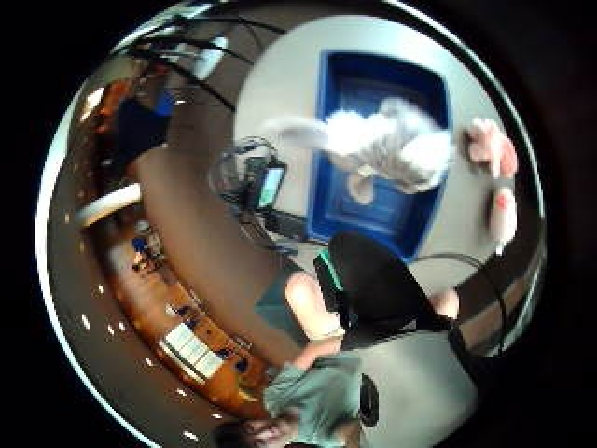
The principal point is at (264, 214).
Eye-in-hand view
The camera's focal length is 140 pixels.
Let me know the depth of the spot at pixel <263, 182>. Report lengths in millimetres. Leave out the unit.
345
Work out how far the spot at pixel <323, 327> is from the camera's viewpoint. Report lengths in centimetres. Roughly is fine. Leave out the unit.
43
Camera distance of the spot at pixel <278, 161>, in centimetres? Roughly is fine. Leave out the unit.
38
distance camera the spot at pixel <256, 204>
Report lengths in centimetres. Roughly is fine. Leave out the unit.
37
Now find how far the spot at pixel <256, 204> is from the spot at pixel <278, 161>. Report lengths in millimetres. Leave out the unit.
135
